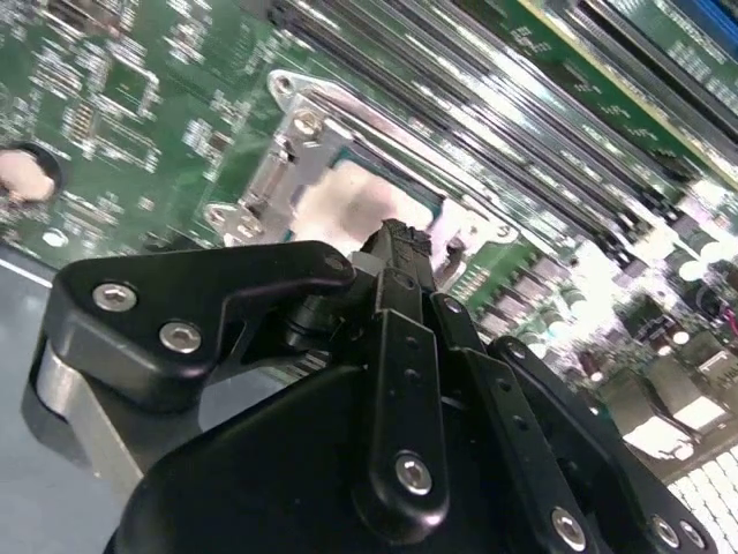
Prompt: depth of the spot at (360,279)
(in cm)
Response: 11.9

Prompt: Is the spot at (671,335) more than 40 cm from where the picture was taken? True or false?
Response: false

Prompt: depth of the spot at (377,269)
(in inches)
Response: 5.1

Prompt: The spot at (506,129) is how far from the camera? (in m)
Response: 0.152

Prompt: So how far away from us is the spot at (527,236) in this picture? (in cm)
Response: 17.3

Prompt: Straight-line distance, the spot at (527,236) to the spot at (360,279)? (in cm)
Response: 8.4

